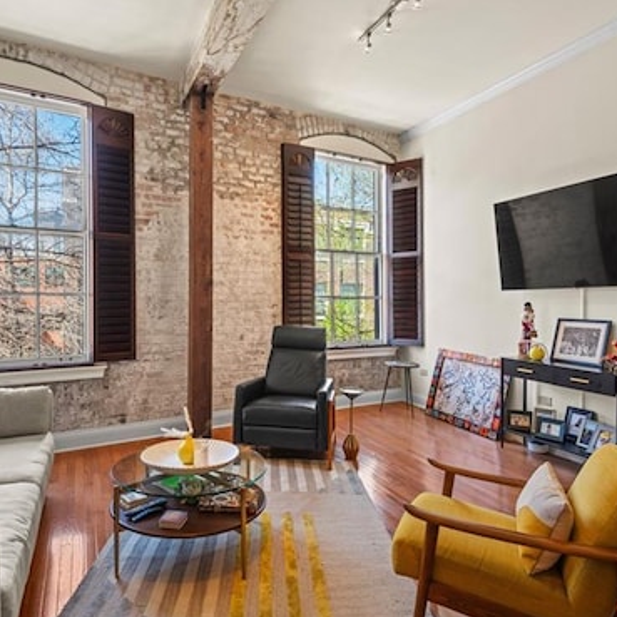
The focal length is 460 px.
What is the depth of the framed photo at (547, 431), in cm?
388.1
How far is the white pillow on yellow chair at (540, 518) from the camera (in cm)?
152.1
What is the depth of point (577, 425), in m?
3.752
